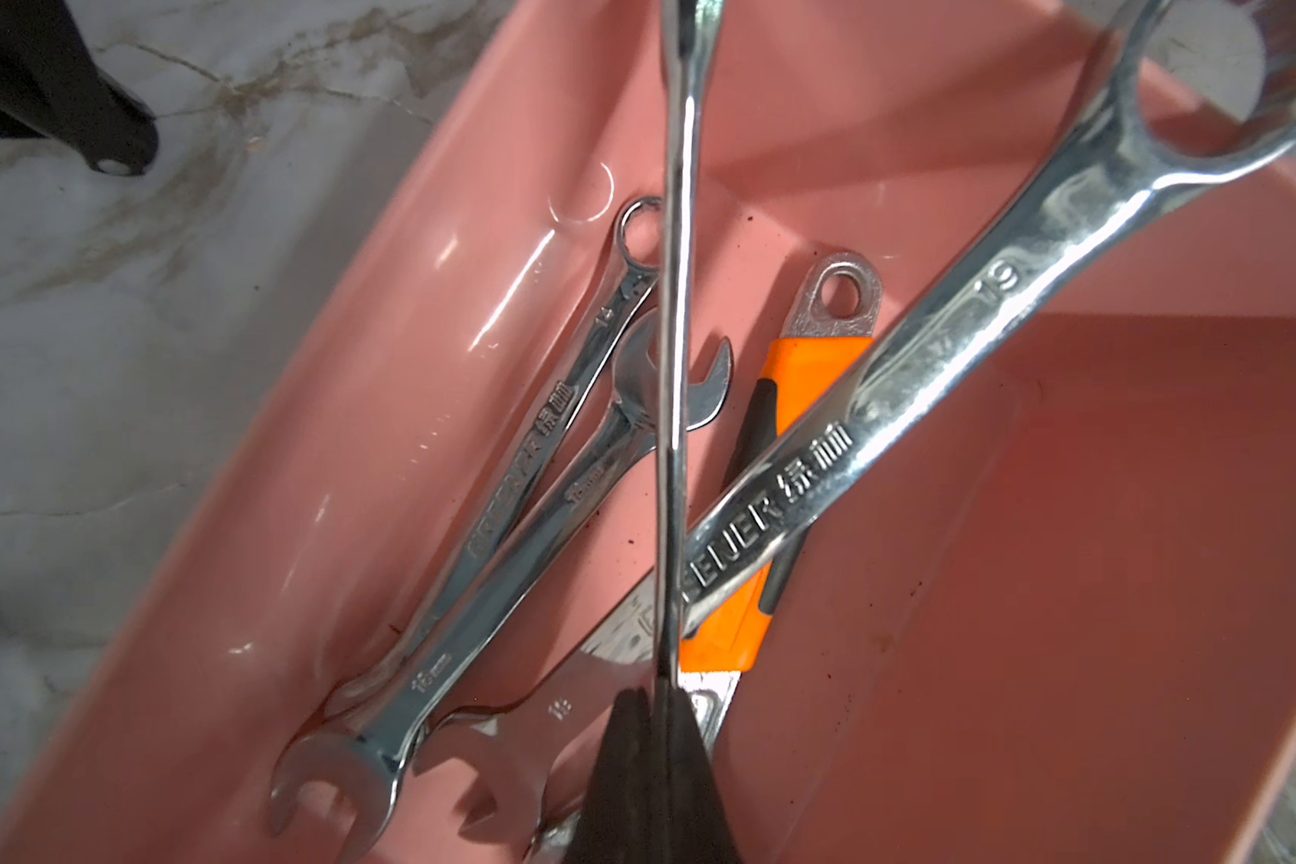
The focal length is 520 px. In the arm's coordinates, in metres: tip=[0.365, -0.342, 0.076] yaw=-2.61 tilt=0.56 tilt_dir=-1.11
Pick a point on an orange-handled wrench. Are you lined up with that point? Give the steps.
Orange-handled wrench: at (822, 341)
Where the gripper would land: (648, 649)
Offset right in the image ≈ 0.049 m
Offset up in the image ≈ 0.074 m
Image right, in the arm's axes = (cos(yaw), sin(yaw)) = (cos(-2.61), sin(-2.61)) = (-0.862, -0.507)
Image up, in the arm's axes = (-sin(yaw), cos(yaw)) = (0.507, -0.862)
Move = offset right * image right + offset up * image up = 0.049 * (-0.862, -0.507) + 0.074 * (0.507, -0.862) = (-0.005, -0.089) m
Goal = tip + move = (0.365, -0.342) + (-0.005, -0.089) = (0.360, -0.431) m
Distance to move = sqrt((-0.005)^2 + (-0.089)^2) = 0.089 m
Lined up (within 0.02 m)? 0.089 >= 0.02, so no
